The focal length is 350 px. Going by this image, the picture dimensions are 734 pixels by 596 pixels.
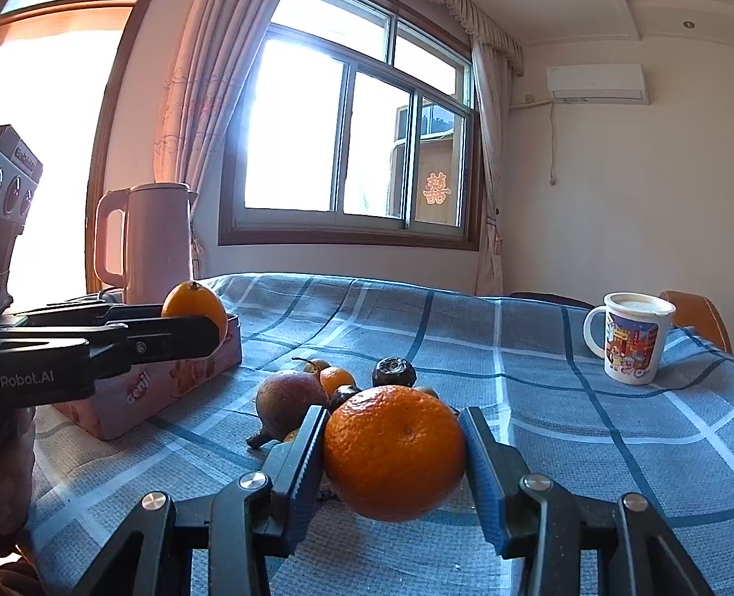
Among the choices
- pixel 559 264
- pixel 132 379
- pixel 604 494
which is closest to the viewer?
pixel 604 494

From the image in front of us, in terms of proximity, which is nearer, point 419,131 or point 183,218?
point 183,218

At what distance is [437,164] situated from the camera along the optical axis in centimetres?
224.8

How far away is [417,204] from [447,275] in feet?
1.708

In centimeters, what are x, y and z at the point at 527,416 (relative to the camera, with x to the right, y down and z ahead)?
(13.1, 9.6, 24.9)

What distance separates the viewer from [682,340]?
321mm

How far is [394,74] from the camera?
172.4 cm

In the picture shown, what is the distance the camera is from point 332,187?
168.3 cm

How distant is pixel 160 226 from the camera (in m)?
0.499

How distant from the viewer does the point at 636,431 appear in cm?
21.5

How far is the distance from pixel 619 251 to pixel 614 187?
46.2 cm

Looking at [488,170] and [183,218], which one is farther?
[488,170]

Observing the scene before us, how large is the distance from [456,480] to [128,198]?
628 millimetres

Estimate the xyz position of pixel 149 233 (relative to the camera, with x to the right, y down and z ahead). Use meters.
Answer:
(-0.368, -0.115, 0.491)

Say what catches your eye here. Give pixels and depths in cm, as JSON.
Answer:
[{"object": "dull purple-brown passion fruit", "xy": [290, 405], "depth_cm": 19.7}, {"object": "dark wrinkled fruit", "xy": [393, 372], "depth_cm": 29.8}, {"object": "pink plastic kettle", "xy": [149, 242], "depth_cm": 49.4}]

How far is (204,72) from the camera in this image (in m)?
0.974

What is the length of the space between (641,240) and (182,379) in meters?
2.547

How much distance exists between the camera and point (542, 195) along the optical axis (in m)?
2.319
